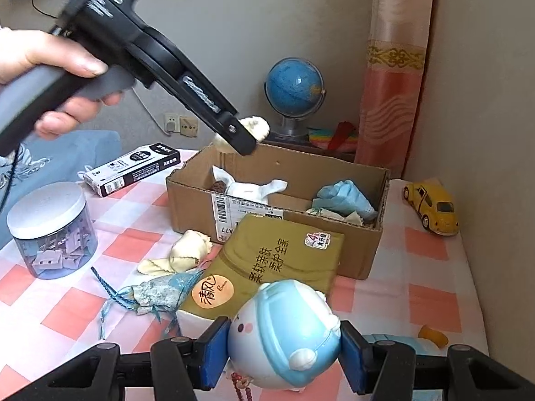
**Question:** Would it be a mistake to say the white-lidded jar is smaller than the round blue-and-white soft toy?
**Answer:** Yes.

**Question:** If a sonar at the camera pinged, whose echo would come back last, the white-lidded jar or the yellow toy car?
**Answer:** The yellow toy car.

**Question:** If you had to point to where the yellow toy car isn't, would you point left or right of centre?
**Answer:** Left.

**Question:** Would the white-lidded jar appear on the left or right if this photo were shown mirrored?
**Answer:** Right.

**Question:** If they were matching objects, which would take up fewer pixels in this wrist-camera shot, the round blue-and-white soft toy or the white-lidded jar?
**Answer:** The white-lidded jar.

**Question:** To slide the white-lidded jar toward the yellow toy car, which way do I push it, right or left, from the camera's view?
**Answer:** Right.

